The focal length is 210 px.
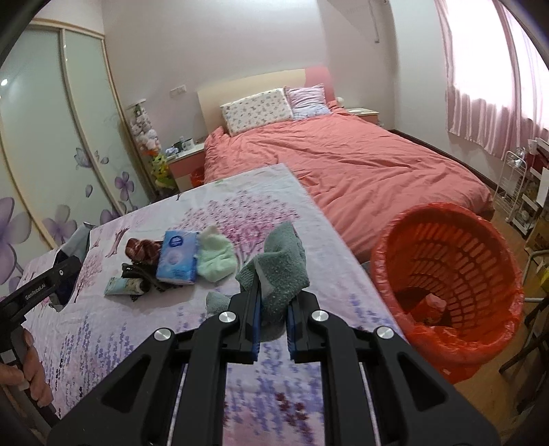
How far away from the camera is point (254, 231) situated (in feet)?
1.07

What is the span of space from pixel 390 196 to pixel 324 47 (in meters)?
2.21

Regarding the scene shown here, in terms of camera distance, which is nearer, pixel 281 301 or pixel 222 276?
pixel 281 301

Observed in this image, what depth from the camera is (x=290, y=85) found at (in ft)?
6.26

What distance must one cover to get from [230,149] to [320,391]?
1622 mm

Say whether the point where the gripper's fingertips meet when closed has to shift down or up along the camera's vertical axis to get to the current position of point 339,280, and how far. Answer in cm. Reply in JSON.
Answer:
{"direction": "down", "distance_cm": 2.7}

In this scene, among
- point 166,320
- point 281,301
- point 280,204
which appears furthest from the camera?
point 280,204

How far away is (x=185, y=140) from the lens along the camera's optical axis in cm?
204.6

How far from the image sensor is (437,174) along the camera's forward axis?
31.00 inches

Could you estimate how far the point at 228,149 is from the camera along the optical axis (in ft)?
5.02

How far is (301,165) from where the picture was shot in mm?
1084

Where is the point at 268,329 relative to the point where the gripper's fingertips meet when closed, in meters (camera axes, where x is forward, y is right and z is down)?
(-0.036, -0.004, 0.015)

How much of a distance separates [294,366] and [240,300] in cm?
12.6

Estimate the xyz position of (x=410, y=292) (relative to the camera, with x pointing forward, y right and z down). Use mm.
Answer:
(395, 313, 156)

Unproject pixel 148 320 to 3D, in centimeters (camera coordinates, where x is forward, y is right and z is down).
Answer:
(22.1, -16.5, 12.7)

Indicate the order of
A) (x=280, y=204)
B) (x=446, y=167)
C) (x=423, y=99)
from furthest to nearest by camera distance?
(x=423, y=99)
(x=446, y=167)
(x=280, y=204)

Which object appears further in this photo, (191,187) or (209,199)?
(191,187)

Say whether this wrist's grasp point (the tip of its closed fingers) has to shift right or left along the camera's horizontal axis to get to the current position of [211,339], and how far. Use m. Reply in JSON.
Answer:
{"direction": "left", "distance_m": 0.023}

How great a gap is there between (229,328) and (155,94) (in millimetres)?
2456

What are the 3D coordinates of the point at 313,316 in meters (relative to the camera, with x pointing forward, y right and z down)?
(0.075, 0.015, 0.035)

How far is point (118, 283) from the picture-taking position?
0.26 m

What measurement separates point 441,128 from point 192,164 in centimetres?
288.7

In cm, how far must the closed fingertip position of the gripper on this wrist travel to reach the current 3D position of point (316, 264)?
13.4

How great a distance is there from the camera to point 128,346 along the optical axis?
0.623 feet

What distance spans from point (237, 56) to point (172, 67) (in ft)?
2.29

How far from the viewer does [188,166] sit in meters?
1.90
